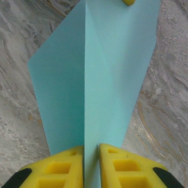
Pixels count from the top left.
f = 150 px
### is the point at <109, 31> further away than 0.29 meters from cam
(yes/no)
no

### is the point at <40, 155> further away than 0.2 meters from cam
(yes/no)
no

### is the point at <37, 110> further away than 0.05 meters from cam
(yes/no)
yes

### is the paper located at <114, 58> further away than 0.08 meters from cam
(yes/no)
yes

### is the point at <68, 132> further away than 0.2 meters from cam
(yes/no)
no

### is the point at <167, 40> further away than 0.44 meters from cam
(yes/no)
no

